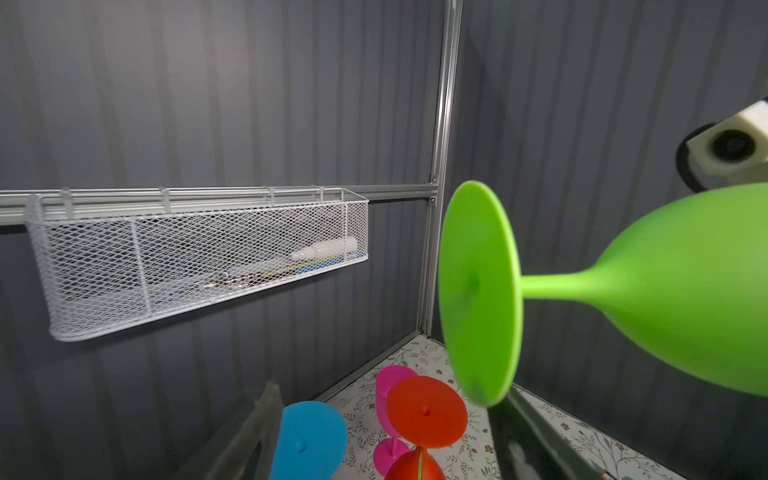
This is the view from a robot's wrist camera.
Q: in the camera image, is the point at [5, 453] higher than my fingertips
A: no
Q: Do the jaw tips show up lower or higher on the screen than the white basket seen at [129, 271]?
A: lower
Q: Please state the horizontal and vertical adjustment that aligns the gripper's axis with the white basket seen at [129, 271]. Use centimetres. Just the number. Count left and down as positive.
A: (25.2, 5.7)
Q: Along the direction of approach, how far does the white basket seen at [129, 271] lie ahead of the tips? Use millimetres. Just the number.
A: 168
